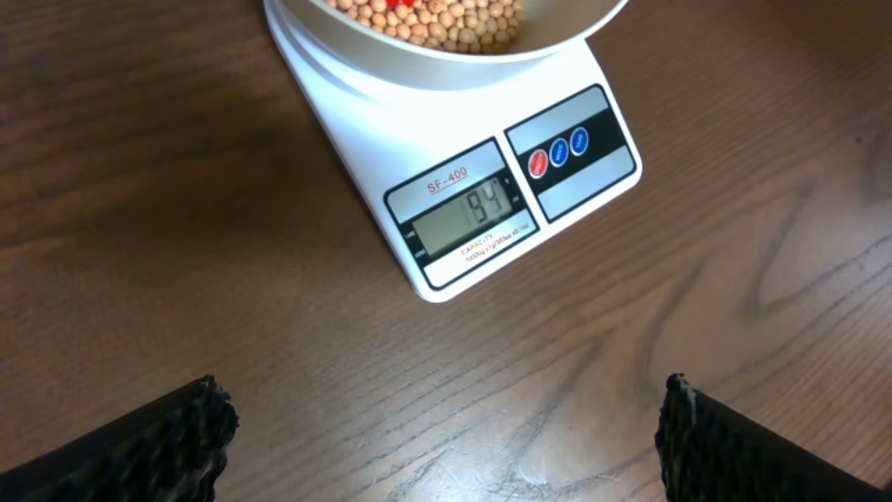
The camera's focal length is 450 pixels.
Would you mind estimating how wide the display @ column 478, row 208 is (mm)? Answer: 19 millimetres
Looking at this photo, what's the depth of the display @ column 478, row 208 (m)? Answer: 0.23 metres
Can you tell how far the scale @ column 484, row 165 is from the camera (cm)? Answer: 23 centimetres
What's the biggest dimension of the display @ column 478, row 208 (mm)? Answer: 51 millimetres
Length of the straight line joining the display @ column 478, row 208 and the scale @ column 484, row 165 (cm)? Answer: 2 centimetres
